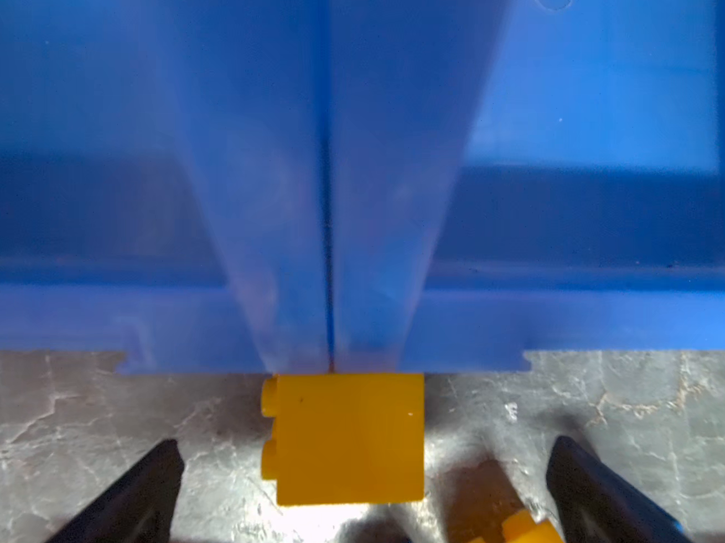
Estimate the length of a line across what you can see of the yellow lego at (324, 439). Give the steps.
True size ≈ 4.1 cm
Endpoints: (270, 439), (423, 439)
Size in pixels = 423 - 270 = 153 px
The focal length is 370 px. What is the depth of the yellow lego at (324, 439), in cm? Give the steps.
Depth = focal length * true size / size in pixels = 370 * 4.1 / 153 = 9.9 cm
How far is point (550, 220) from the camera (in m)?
0.13
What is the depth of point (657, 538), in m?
0.06
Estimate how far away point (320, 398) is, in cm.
10.0
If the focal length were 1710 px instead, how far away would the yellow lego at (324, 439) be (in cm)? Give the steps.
Depth = focal length * true size / size in pixels = 1710 * 4.1 / 153 = 45.8 cm
